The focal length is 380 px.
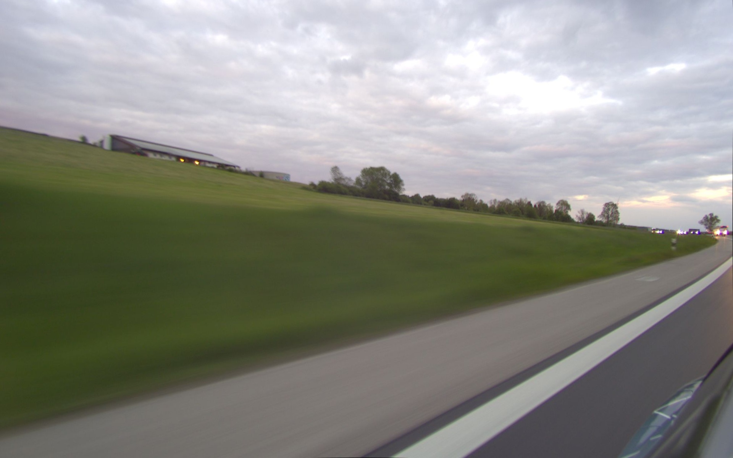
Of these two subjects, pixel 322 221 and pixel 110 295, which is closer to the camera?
pixel 110 295

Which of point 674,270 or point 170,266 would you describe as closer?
point 170,266

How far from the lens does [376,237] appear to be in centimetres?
1195

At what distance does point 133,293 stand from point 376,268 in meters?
4.61

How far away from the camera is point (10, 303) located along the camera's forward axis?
16.5ft

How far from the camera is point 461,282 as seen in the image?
762 centimetres

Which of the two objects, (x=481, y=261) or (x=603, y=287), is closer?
(x=603, y=287)

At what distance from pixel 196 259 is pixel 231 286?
1066 mm

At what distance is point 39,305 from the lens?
5.12 meters

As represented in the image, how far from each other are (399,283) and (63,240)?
6430 millimetres

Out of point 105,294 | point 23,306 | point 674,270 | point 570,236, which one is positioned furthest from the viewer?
point 570,236

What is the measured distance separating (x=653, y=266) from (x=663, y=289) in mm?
6705

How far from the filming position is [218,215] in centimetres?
1007

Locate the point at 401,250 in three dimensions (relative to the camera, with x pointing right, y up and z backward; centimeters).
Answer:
(112, -71, -1069)

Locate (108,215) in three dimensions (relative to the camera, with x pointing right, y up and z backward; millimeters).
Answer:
(-5392, 179, -8091)

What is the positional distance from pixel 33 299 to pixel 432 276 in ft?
24.2

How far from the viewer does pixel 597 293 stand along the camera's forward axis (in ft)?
27.8

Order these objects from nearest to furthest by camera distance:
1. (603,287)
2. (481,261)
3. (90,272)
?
(90,272) → (603,287) → (481,261)

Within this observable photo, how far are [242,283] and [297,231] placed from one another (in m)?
3.84

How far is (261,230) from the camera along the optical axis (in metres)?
10.0

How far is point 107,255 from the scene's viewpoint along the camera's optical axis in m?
6.52

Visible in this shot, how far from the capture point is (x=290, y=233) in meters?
10.4

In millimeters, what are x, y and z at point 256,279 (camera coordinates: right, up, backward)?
(-2028, -1025, -7319)
